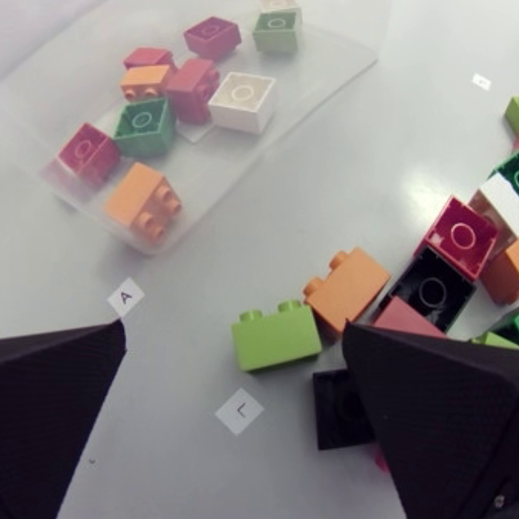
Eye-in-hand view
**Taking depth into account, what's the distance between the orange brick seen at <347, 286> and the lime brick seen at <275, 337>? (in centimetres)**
3.4 cm

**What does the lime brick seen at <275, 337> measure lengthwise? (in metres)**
0.032 m

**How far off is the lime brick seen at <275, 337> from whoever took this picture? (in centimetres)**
12.6 cm

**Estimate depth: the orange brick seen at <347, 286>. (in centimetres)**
12.9 cm

